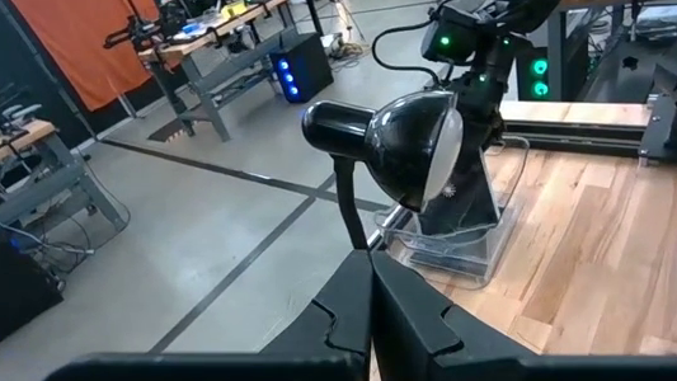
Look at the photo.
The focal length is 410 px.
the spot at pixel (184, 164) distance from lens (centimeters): 359
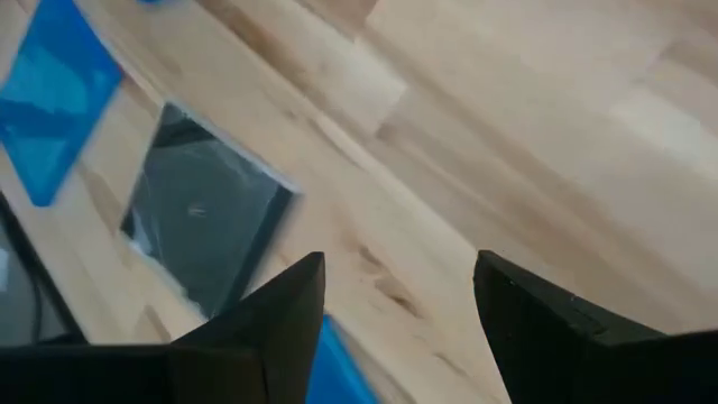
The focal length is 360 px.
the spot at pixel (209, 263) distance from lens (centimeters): 27
